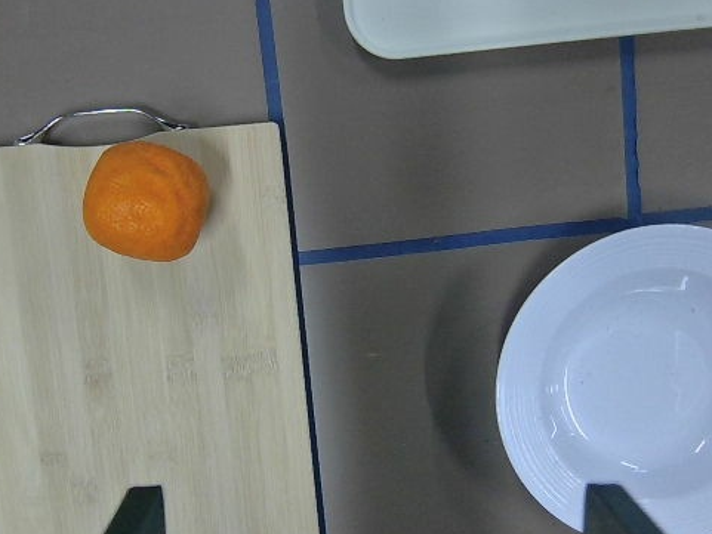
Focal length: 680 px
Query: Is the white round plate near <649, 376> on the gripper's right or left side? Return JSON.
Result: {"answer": "right"}
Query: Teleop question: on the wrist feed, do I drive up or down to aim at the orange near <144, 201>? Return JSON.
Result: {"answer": "up"}
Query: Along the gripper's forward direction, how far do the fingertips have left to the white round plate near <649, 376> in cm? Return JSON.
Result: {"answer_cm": 31.7}
